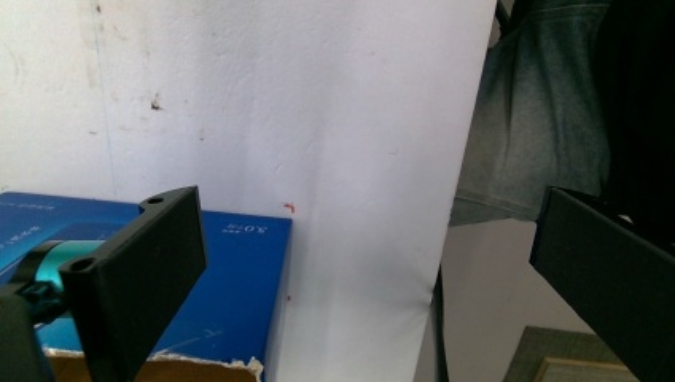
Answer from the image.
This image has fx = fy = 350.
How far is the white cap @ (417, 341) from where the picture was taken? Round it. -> no white cap in this image
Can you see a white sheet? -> yes
